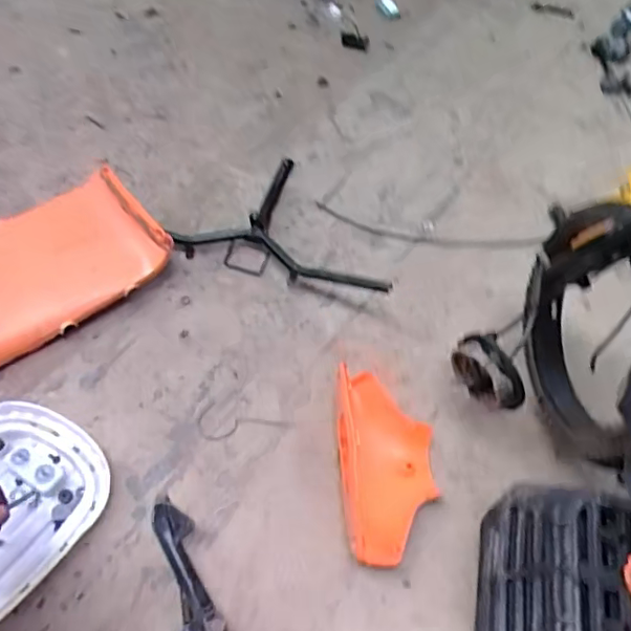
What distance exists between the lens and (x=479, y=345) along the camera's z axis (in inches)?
33.56

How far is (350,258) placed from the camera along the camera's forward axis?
117.5cm

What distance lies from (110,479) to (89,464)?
0.132 ft

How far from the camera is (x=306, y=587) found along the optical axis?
0.84m

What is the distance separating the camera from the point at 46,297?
99.2 cm

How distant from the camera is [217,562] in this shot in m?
0.84

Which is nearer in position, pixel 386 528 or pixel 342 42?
pixel 386 528

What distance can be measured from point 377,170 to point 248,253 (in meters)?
0.35

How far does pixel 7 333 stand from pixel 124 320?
18.3 centimetres

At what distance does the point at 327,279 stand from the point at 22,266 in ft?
1.70

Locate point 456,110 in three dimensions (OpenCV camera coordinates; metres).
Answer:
(0.328, -0.477, 1.409)

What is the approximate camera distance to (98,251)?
1.02 metres

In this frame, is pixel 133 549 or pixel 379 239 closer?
pixel 133 549

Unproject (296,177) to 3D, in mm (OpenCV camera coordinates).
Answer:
(-40, -288, 1264)

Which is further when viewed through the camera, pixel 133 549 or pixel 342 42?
pixel 342 42

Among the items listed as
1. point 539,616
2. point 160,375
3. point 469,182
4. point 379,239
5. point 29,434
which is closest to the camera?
point 539,616

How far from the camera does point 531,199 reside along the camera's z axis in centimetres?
127.0

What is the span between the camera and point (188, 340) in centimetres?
103.7

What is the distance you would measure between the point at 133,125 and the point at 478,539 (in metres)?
1.05

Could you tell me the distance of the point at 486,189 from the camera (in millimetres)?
1299

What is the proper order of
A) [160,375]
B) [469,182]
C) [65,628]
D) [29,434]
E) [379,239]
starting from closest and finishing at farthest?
[65,628] < [29,434] < [160,375] < [379,239] < [469,182]

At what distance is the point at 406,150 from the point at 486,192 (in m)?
0.20

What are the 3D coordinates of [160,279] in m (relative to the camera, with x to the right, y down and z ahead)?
(-0.281, -0.066, 1.101)
